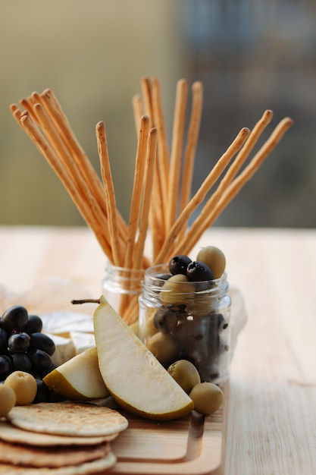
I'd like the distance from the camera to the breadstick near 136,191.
About 74.6 cm.
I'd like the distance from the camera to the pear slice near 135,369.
About 70.2 cm.
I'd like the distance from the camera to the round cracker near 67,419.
About 64.7 cm.
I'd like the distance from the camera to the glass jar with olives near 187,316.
About 71.9 cm.
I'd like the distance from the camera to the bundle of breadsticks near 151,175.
About 72.9 cm.
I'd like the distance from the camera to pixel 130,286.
About 79.3 cm.
